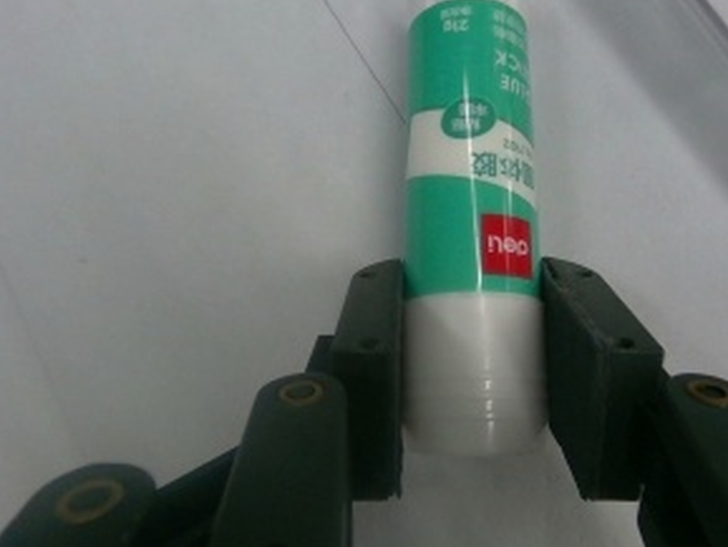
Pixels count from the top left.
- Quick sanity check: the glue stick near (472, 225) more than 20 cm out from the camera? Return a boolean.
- false
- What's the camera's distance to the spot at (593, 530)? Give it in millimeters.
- I'd estimate 102 mm.
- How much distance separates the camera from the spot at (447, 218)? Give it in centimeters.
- 7.9 cm.
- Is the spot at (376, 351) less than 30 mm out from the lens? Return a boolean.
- false
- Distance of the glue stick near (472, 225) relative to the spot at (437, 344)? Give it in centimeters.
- Close to 1.8 cm.
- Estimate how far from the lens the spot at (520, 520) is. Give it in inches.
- That's 4.1 in.
